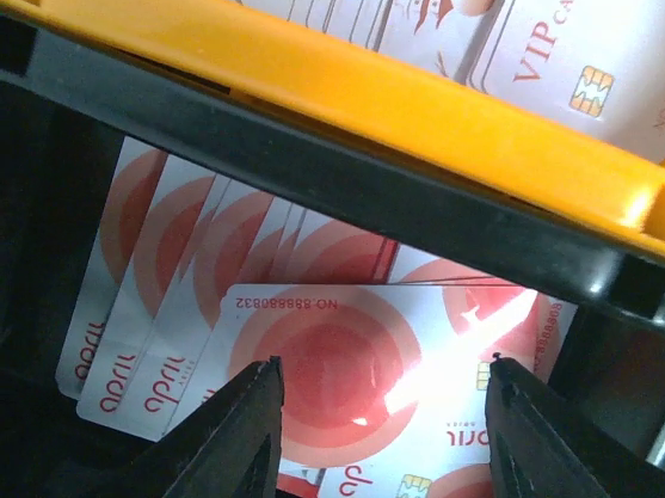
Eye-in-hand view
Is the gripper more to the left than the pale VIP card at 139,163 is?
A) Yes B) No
B
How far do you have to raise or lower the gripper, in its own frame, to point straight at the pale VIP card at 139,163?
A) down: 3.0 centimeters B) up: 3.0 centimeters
B
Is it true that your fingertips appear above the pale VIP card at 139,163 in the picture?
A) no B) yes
A
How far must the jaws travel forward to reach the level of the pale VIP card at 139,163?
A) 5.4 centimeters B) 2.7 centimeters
A
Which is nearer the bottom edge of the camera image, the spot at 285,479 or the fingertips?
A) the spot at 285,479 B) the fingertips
A
